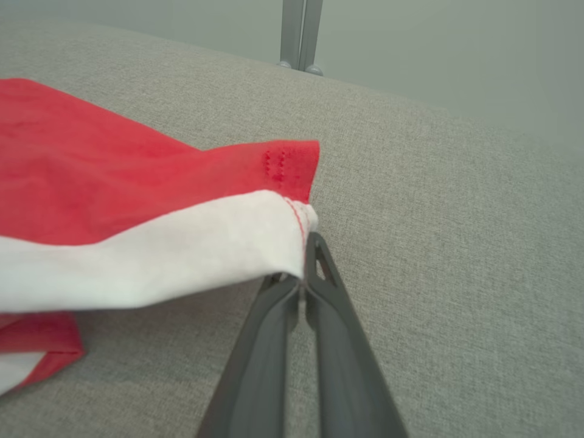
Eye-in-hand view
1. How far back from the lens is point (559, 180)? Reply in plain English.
Along the camera's viewing axis, point (559, 180) is 9.3 inches out.
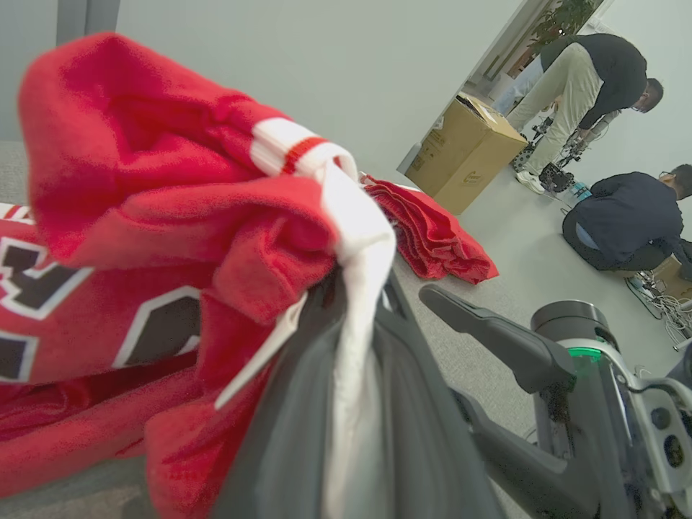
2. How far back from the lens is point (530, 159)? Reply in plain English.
Along the camera's viewing axis, point (530, 159) is 94.9 inches out.
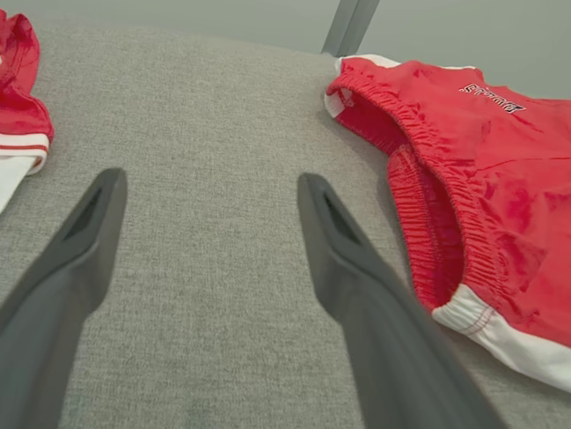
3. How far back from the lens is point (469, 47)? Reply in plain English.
Along the camera's viewing axis, point (469, 47) is 32.7 inches out.
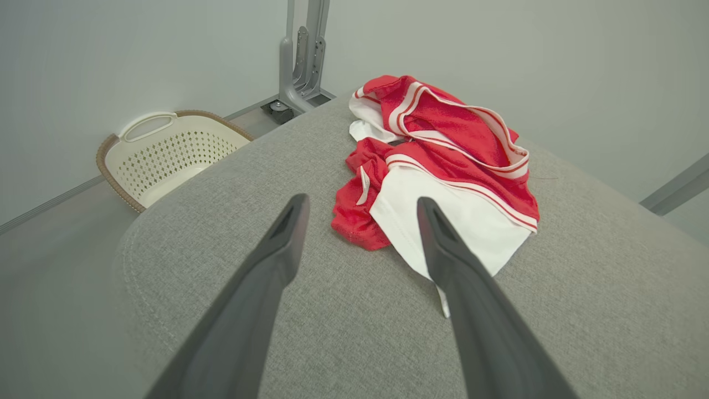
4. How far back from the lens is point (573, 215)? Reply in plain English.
Along the camera's viewing axis, point (573, 215) is 11.3 inches out.
